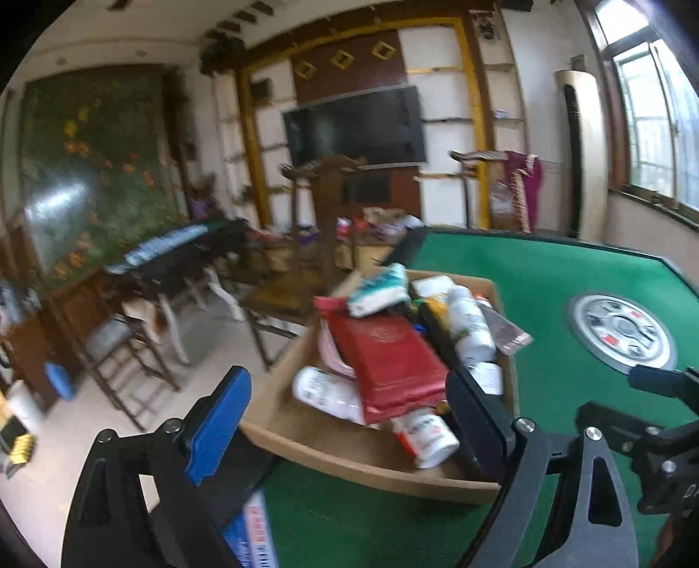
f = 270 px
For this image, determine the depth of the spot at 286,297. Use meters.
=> 1.09 m
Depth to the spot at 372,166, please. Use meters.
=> 2.12 m
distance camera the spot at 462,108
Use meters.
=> 1.64 m
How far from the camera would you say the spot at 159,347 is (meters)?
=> 1.73 m
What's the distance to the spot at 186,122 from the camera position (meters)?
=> 2.37 m
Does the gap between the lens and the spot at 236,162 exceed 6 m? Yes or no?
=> no
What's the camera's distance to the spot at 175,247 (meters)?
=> 1.31 m
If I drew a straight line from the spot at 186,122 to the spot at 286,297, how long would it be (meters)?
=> 3.04 m
